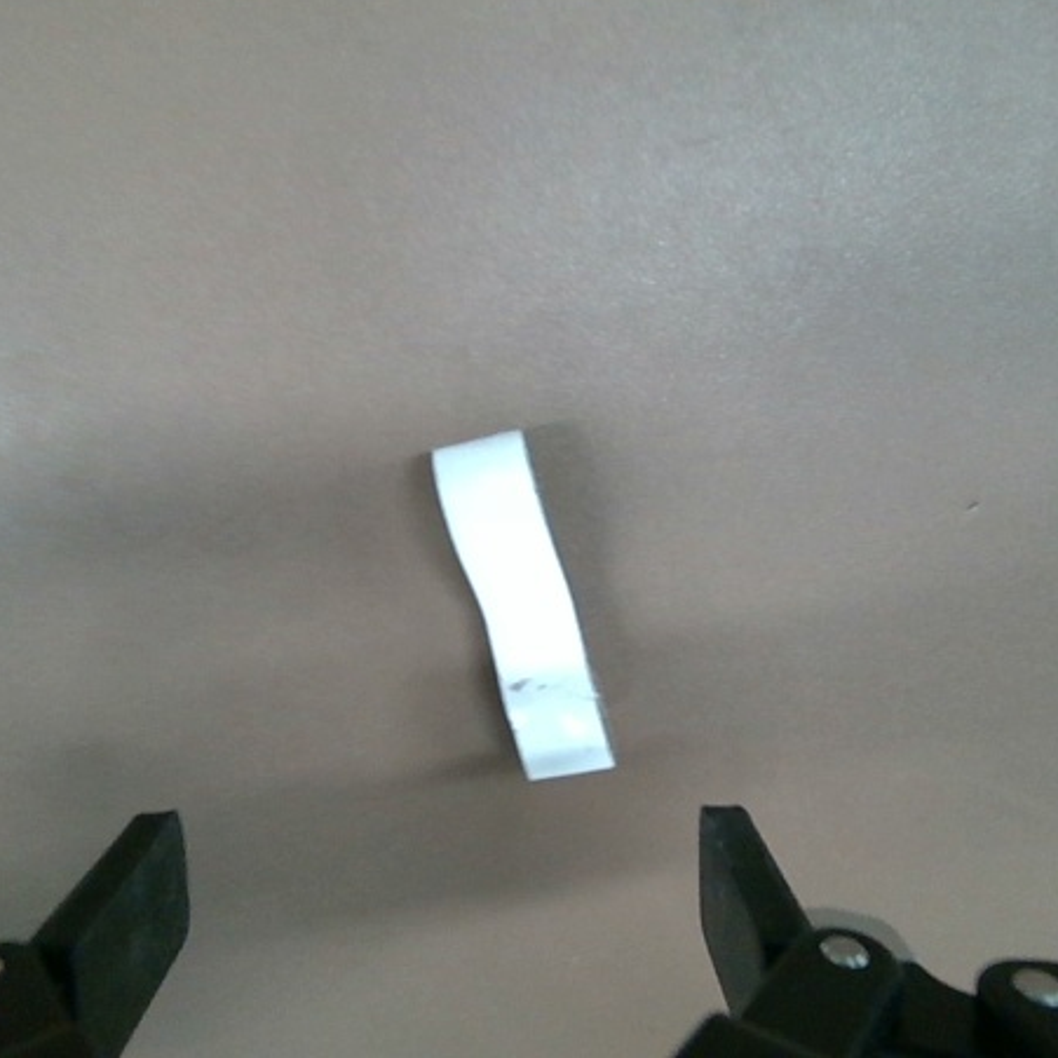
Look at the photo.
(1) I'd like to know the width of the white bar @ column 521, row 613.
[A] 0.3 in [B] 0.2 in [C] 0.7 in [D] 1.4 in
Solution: C
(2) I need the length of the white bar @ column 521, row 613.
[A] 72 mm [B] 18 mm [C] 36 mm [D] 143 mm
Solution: A
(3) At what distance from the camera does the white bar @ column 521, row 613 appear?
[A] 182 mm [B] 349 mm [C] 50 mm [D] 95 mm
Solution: A
